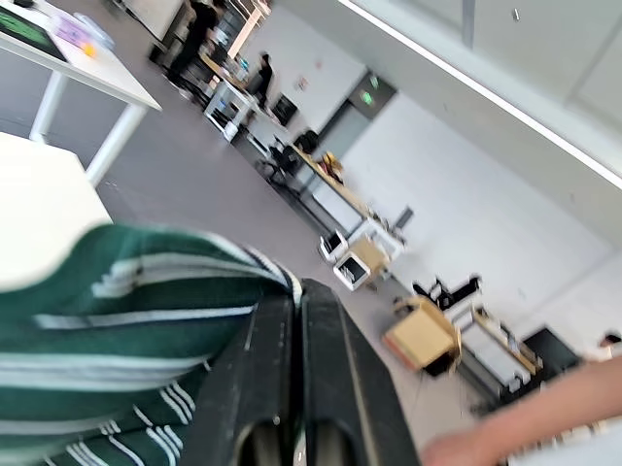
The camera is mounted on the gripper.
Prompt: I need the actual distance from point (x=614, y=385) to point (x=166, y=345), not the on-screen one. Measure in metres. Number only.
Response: 0.476

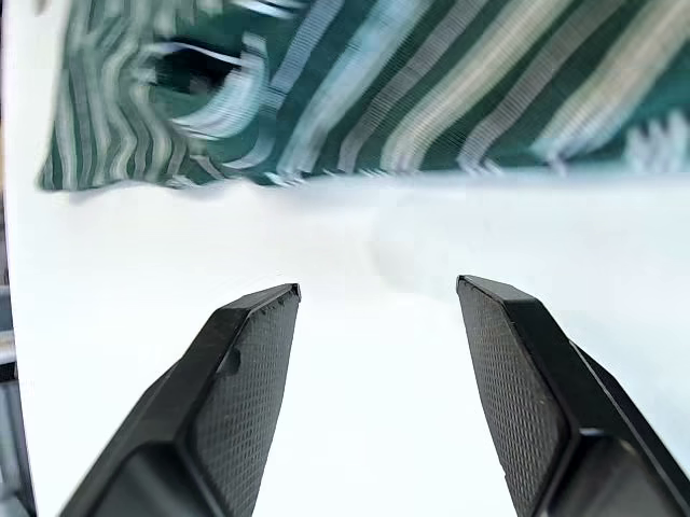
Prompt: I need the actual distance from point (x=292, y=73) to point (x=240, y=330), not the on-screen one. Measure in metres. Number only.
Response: 0.128

